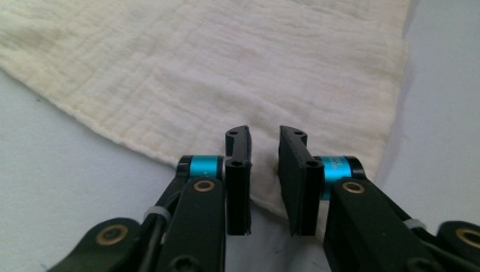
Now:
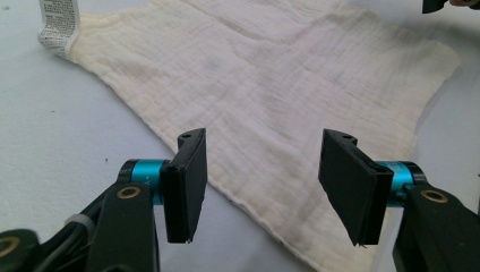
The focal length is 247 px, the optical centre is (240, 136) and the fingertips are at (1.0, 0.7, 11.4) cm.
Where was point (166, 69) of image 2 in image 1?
[73, 27]
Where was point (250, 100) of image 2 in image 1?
[189, 46]
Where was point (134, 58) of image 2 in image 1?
[25, 23]
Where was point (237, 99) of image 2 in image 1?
[171, 49]
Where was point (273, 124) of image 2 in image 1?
[222, 69]
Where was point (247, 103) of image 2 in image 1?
[185, 51]
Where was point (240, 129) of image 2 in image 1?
[178, 83]
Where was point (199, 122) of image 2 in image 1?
[123, 87]
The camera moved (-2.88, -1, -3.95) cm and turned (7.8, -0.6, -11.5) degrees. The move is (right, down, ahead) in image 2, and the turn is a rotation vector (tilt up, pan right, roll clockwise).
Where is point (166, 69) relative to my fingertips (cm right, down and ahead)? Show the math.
Same point in image 1: (73, 27)
Lens distortion: small
Corrected for the turn = (73, 27) rotated by (-7.8, 0.6, 11.5) degrees = (106, 37)
Shift in x = 106 - 166 = -60 px
Pixels from centre = 106 - 240 = -134 px
Depth = (focal length × move right - pixels from centre × move ahead) / shift = (247 × (-2.88) - (-134) × (-3.95)) / (-60) = (-711.36 - 529.3) / (-60) = -1240.66 / (-60) = 20.7 cm
Right of the camera = (x - centre x) × depth / focal length = (166 - 240) × 20.7 / 247 = -6.2 cm
Down from the camera = (y - centre y) × depth / focal length = (69 - 136) × 20.7 / 247 = -5.6 cm
From the fingertips = (right, down, depth) - fingertips = (-6.2, -5.6, 20.7) - (1.0, 0.7, 11.4) = (-7.2, -6.3, 9.3) cm
Between the fingers? no
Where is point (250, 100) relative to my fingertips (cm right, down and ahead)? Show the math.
Same point in image 1: (189, 46)
Lens distortion: small
Corrected for the turn = (189, 46) rotated by (-7.8, 0.6, 11.5) degrees = (209, 75)
Shift in x = 209 - 250 = -41 px
Pixels from centre = 209 - 240 = -31 px
Depth = (focal length × move right - pixels from centre × move ahead) / shift = (247 × (-2.88) - (-31) × (-3.95)) / (-41) = (-711.36 - 122.45) / (-41) = -833.81 / (-41) = 20.3 cm
Right of the camera = (x - centre x) × depth / focal length = (250 - 240) × 20.3 / 247 = 0.8 cm
Down from the camera = (y - centre y) × depth / focal length = (100 - 136) × 20.3 / 247 = -3.0 cm
From the fingertips = (right, down, depth) - fingertips = (0.8, -3.0, 20.3) - (1.0, 0.7, 11.4) = (-0.2, -3.7, 8.9) cm
Between the fingers? no
